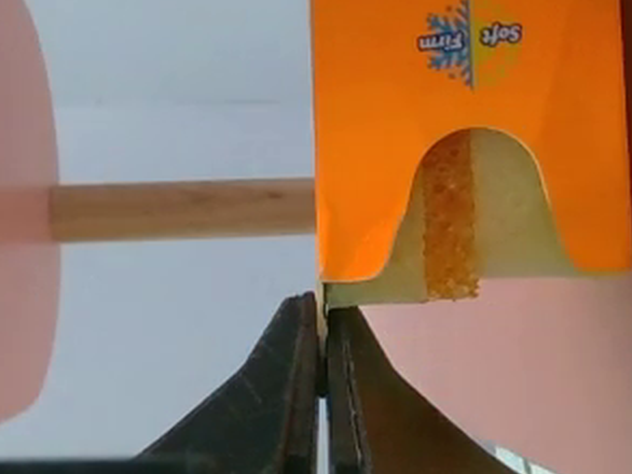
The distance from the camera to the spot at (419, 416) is 9.2 centimeters.
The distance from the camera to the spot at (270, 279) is 88.0 centimeters.
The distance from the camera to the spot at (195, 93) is 86.0 centimeters.
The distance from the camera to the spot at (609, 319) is 15.3 centimeters.
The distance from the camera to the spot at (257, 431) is 8.7 centimeters.
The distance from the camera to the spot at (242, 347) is 87.1 centimeters.
